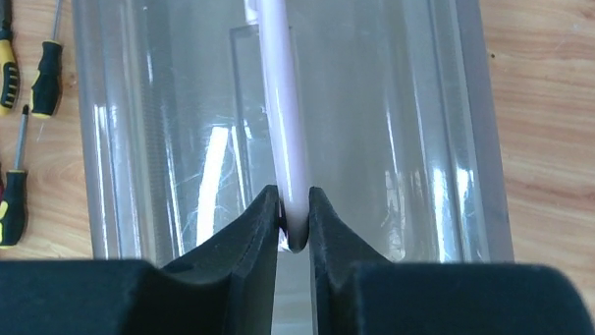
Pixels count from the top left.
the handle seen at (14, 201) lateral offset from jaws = 31.8 centimetres left
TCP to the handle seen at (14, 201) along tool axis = 14.0 centimetres
